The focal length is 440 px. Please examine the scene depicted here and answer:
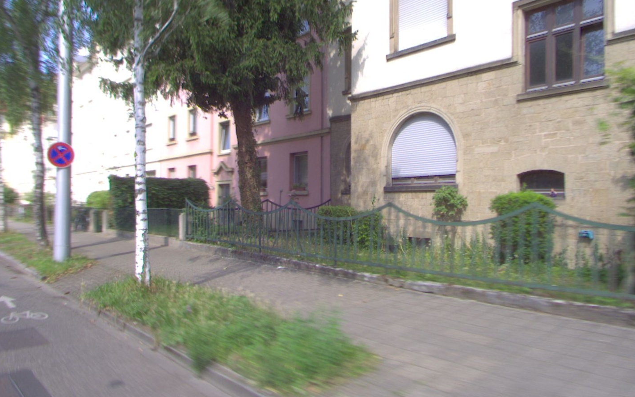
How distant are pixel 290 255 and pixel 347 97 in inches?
309

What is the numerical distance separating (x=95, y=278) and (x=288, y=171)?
11.0 metres

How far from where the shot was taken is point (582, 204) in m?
8.75

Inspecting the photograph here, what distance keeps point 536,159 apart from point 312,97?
1038 cm

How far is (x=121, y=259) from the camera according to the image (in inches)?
437

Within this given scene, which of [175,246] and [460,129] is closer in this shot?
[460,129]

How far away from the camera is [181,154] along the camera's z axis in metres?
26.8

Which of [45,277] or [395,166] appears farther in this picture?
[395,166]

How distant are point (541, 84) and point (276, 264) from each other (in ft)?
27.1

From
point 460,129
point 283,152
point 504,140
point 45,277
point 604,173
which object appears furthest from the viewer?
point 283,152

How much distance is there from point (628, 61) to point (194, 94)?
8574 mm

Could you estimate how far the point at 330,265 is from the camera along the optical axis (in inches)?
339

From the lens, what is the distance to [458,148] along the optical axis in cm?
1083

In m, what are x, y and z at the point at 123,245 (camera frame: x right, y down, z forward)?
(-6.25, 1.44, 14.23)

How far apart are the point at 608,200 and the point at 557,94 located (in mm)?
2313

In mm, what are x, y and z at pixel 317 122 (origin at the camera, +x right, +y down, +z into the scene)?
(20, -2972, 17702)

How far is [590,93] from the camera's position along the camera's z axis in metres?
8.66

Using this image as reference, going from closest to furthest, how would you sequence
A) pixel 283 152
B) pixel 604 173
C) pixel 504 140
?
pixel 604 173 → pixel 504 140 → pixel 283 152

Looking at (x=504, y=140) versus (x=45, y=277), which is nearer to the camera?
(x=45, y=277)

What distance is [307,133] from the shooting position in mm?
17990

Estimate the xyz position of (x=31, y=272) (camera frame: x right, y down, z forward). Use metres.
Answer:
(-6.34, 1.58, 9.85)

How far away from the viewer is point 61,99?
19890mm

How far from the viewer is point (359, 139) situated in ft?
43.6
